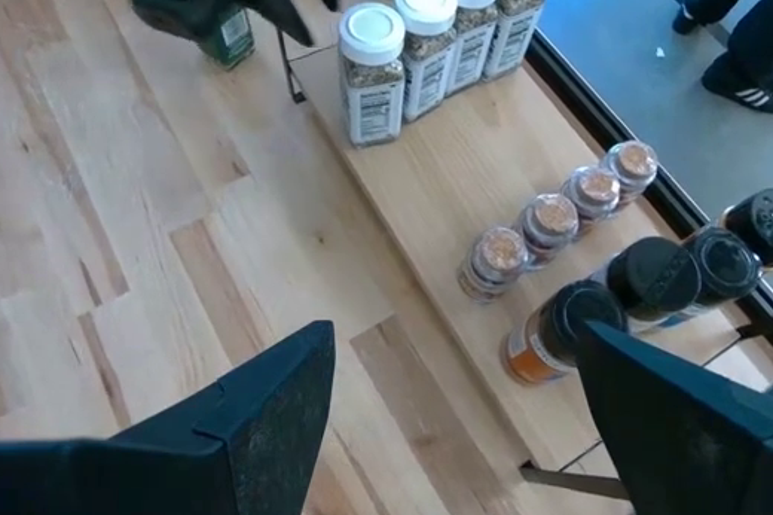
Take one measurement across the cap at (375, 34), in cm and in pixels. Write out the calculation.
Physical size ≈ 4.4 cm
Edges: (339, 34), (403, 34)
Size in the image = 403 - 339 = 64 px
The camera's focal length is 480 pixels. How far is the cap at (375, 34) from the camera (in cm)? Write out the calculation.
Distance = focal length × physical size / size in the image = 480 × 4.4 / 64 = 33.0 cm
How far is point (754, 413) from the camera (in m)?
0.064
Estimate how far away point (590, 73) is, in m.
1.591
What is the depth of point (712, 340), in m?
0.386
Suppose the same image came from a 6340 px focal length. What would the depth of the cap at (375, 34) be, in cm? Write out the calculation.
Distance = focal length × physical size / size in the image = 6340 × 4.4 / 64 = 435.9 cm
